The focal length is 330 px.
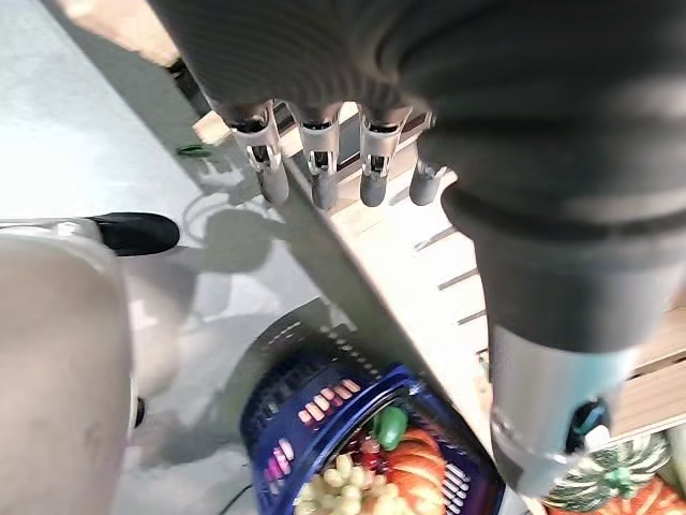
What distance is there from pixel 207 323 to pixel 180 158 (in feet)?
0.97

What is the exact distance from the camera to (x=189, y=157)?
57.2 centimetres

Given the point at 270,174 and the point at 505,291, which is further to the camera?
the point at 270,174

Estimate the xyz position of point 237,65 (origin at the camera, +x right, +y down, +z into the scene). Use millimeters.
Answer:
(-24, -45, 72)

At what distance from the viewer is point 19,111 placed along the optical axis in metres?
0.47

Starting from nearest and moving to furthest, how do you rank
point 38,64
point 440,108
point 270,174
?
point 440,108 → point 270,174 → point 38,64

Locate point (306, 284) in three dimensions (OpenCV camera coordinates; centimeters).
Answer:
(-9.3, 1.5, 71.2)

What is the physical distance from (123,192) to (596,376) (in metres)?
0.65

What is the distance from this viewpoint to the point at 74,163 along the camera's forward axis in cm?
51.0

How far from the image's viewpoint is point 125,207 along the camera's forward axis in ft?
1.80

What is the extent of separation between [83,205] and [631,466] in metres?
0.91

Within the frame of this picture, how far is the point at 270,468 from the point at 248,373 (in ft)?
0.77

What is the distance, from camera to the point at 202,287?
2.036ft

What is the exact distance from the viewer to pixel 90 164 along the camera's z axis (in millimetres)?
518

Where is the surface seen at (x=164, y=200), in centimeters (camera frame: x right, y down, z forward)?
(-31.2, -13.1, 56.8)

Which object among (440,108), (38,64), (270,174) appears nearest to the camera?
(440,108)

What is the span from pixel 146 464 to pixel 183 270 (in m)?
0.37

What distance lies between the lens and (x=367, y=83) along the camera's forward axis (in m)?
0.07

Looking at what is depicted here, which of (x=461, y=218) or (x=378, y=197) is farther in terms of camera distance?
(x=378, y=197)

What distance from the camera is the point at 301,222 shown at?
2.231ft

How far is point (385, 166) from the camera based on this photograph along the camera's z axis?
15.8 centimetres

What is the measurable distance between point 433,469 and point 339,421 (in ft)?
0.89

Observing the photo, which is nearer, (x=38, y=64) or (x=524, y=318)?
(x=524, y=318)
